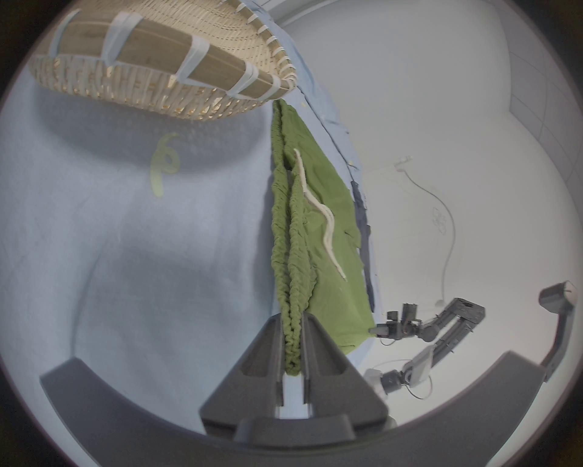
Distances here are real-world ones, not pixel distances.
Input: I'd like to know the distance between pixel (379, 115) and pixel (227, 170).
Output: 200.8 cm
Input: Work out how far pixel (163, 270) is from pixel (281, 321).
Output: 7.5 cm
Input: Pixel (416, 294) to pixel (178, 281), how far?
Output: 121.4 cm
